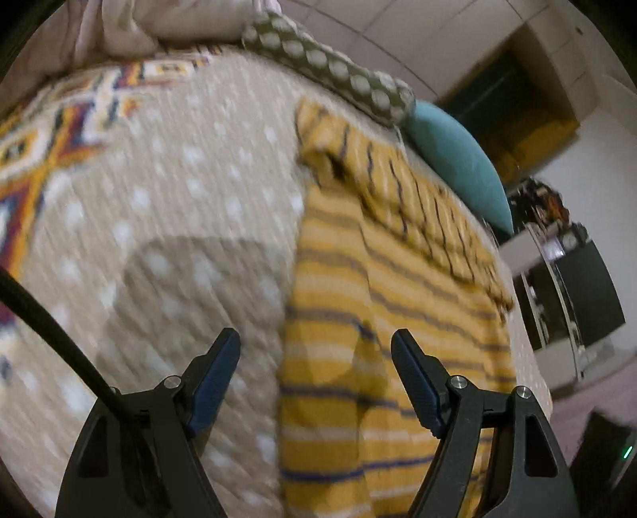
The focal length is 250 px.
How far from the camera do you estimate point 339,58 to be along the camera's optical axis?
36.8 centimetres

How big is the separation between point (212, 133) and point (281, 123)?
0.10 meters

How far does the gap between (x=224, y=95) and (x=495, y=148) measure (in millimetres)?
3197

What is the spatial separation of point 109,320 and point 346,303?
12.8 cm

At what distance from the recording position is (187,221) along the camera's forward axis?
0.13m

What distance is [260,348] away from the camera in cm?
12.2

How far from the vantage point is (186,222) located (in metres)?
0.13

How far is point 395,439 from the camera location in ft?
0.40

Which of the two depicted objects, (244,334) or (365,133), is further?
(365,133)

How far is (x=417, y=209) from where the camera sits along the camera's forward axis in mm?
273

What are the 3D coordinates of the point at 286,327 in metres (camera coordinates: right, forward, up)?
(-0.017, 0.135, -0.034)

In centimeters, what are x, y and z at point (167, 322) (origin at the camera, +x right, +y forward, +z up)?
(-7.1, 10.0, -2.6)

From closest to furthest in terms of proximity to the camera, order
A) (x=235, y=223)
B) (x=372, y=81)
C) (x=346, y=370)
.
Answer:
1. (x=346, y=370)
2. (x=235, y=223)
3. (x=372, y=81)

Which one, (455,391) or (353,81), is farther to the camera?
(353,81)

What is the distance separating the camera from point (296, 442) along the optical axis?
91 mm

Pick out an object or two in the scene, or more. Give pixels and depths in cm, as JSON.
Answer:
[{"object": "teal pillow", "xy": [458, 159], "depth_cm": 46.8}, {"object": "beige dotted bedspread", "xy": [191, 206], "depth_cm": 13.6}, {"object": "dotted olive cushion", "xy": [326, 64], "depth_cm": 37.3}]

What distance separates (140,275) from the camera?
0.331 feet

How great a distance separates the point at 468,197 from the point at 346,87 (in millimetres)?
406
